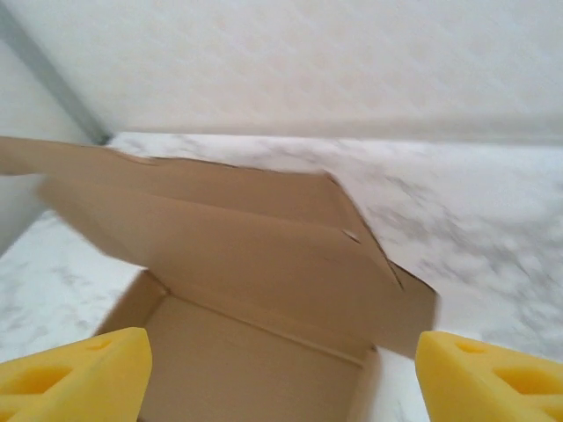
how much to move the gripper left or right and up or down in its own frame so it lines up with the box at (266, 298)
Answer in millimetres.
The gripper should go 15 millimetres to the left and 122 millimetres down.
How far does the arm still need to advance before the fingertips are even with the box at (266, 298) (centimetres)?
That'd be 17.5 centimetres.
